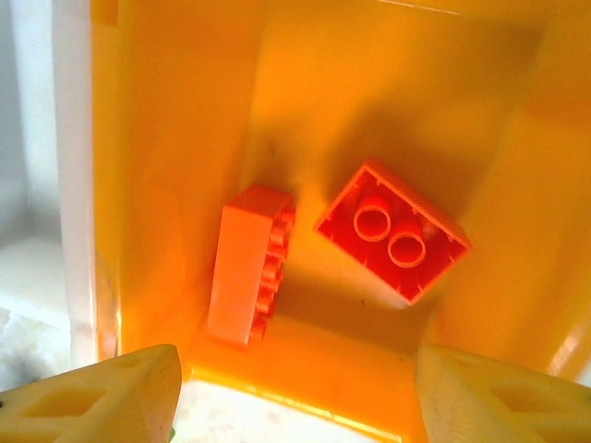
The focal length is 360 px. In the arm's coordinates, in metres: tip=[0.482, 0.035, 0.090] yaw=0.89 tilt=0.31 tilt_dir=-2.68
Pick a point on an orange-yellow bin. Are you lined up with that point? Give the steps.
Orange-yellow bin: at (166, 138)
Spot straight below the gripper: (343, 252)
Gap right in the image ≈ -0.041 m
Gap up in the image ≈ 0.054 m
Image right, in the arm's axes = (cos(yaw), sin(yaw)) = (cos(0.89), sin(0.89)) = (0.629, 0.777)
Image up, in the arm's axes = (-sin(yaw), cos(yaw)) = (-0.777, 0.629)
Move = gap right * image right + gap up * image up = -0.041 * (0.629, 0.777) + 0.054 * (-0.777, 0.629) = (-0.068, 0.002) m
New position = tip + move = (0.482, 0.035) + (-0.068, 0.002) = (0.414, 0.037) m
Length of the move = sqrt((-0.068)^2 + 0.002^2) = 0.068 m
Lined up (within 0.02 m)? 0.068 >= 0.02, so no
